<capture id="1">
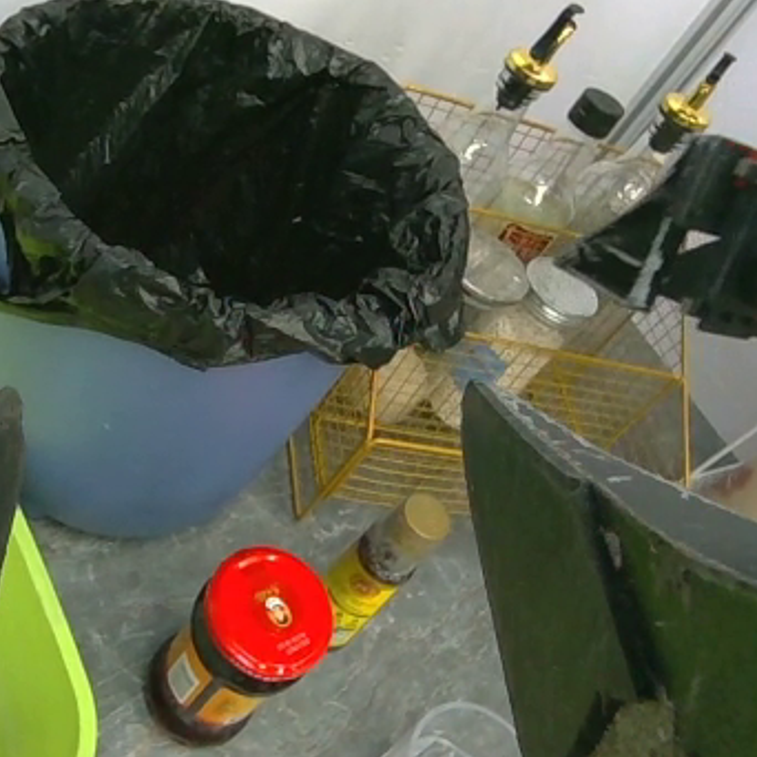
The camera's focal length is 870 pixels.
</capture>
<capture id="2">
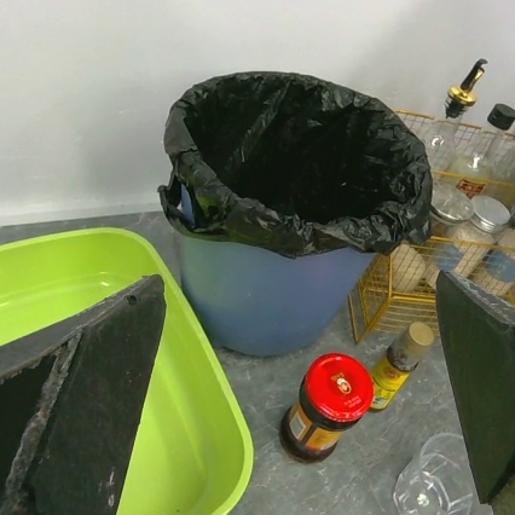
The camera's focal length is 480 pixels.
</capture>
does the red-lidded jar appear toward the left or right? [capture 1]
left
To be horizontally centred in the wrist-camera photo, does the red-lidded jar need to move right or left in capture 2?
left
